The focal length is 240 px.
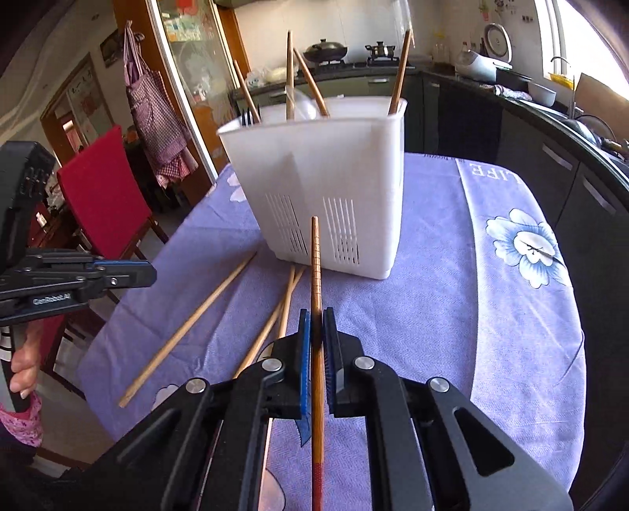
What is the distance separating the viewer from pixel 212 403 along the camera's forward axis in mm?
64

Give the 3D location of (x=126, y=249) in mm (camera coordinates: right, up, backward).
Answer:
(-977, 56, -1000)

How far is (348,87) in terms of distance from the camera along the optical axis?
1.19 metres

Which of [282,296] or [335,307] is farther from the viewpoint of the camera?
[282,296]

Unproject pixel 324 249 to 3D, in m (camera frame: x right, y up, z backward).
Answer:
(0.012, 0.010, -0.227)

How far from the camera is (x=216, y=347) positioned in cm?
21.5

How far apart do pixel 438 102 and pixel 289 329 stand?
1.48m

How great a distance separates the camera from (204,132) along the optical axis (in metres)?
1.07

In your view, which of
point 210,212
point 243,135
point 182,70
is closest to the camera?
point 243,135

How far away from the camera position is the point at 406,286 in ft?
0.73

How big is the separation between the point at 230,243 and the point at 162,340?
157 millimetres

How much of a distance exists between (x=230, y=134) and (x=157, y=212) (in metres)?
2.52

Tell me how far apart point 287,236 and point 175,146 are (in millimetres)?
1162

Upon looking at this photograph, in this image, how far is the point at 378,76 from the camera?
1.17 metres

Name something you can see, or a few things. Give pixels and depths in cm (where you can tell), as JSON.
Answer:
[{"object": "dark reddish-brown chopstick", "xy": [315, 267]}, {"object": "single light chopstick", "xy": [188, 326], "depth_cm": 23.7}, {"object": "white slotted utensil holder", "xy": [326, 188], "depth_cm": 16.9}, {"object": "red chair", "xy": [102, 184]}]

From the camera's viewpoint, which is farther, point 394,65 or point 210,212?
point 394,65

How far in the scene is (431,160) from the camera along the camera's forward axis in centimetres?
37.4

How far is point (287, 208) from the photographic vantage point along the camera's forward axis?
0.669 feet
